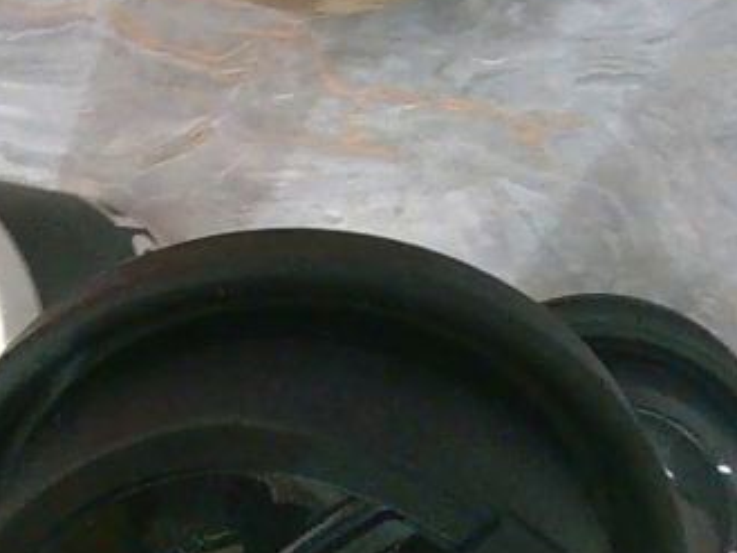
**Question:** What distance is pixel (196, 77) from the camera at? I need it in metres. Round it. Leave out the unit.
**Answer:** 0.26

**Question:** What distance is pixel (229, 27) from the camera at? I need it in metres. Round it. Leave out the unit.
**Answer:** 0.26

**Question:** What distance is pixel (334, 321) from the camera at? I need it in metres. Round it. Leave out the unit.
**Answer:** 0.08

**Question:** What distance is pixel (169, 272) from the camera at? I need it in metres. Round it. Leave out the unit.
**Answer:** 0.08

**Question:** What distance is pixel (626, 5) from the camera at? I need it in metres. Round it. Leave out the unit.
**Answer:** 0.24

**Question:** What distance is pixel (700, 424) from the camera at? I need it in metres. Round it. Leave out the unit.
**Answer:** 0.20

